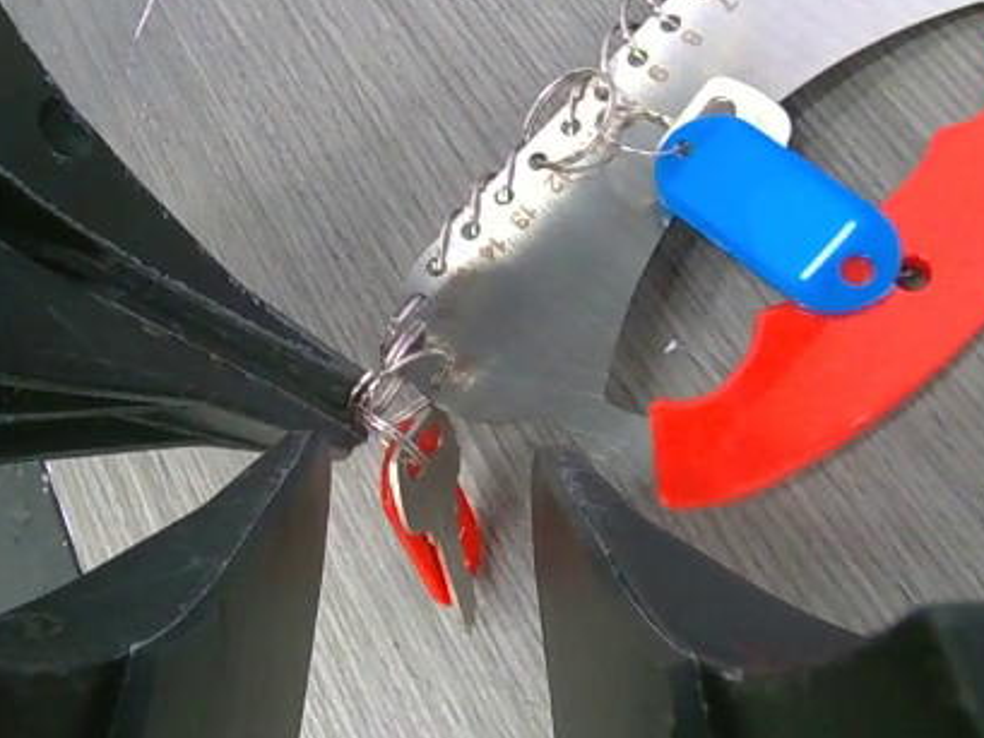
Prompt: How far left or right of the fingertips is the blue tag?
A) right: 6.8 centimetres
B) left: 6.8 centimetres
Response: A

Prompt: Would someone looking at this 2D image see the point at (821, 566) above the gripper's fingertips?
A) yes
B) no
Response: B

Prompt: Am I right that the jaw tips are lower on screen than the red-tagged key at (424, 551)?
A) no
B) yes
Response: A

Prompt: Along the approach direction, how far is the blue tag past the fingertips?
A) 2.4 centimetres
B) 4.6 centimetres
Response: B

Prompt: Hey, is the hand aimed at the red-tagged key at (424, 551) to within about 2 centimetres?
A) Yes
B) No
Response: B

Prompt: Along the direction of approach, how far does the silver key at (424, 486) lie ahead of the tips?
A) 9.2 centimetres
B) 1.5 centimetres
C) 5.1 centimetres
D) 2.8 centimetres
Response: B

